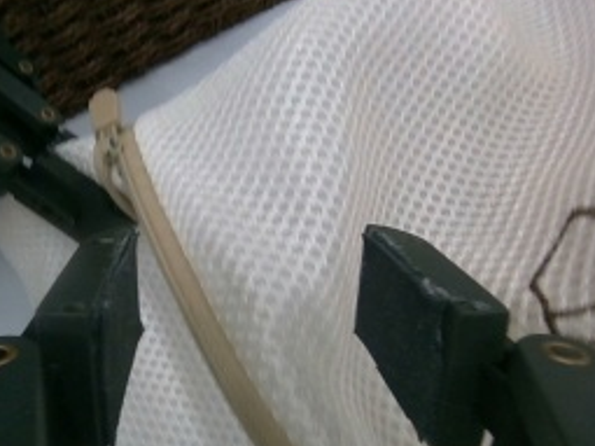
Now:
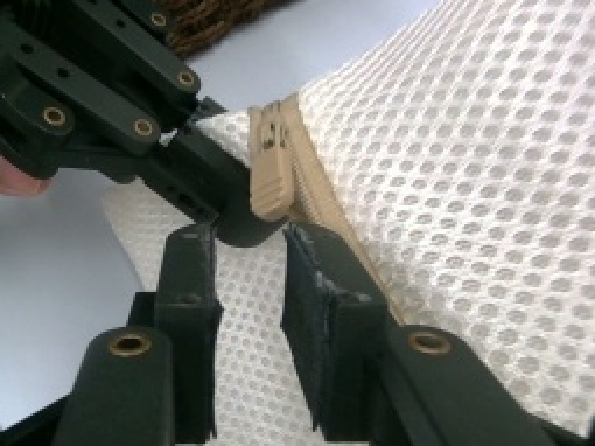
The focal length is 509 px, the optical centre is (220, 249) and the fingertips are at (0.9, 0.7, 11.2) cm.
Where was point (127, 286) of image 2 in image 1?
[18, 302]
